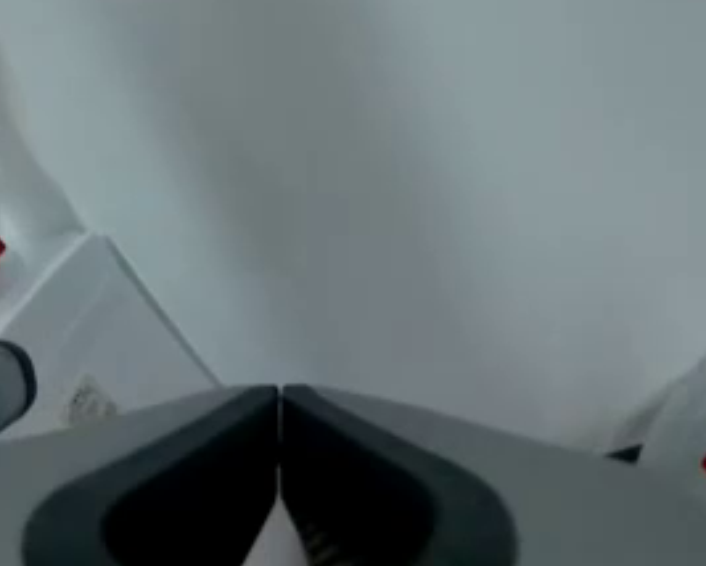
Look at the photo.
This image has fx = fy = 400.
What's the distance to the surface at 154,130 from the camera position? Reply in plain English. Looking through the camera, the surface at 154,130 is about 31.3 cm away.
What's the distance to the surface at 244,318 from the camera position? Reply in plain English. Looking through the camera, the surface at 244,318 is about 47.5 cm away.
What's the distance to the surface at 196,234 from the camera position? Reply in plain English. Looking through the camera, the surface at 196,234 is about 39.2 cm away.
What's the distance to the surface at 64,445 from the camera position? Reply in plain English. Looking through the camera, the surface at 64,445 is about 6.1 cm away.
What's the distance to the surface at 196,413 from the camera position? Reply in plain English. Looking through the camera, the surface at 196,413 is about 8.7 cm away.
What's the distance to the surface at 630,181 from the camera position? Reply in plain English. Looking through the camera, the surface at 630,181 is about 34.1 cm away.
